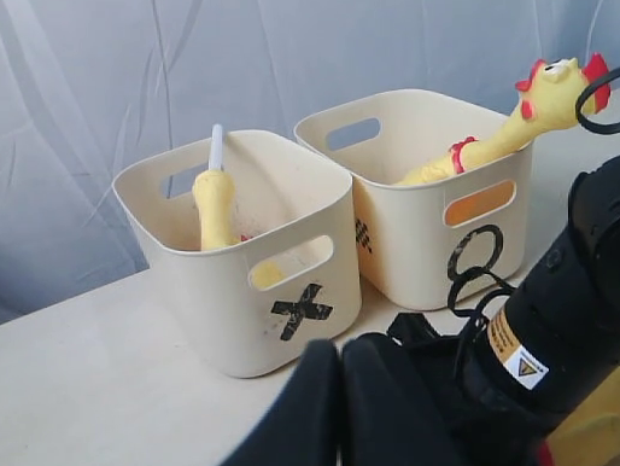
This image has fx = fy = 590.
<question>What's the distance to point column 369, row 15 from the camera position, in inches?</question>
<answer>34.2 inches</answer>
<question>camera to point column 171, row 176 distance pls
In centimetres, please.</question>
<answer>69.9 centimetres</answer>
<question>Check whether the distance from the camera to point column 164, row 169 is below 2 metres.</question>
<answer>Yes</answer>
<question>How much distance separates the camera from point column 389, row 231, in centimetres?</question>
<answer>53.2 centimetres</answer>
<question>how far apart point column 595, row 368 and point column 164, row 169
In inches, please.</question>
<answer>19.5 inches</answer>
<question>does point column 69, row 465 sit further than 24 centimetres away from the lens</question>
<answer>Yes</answer>
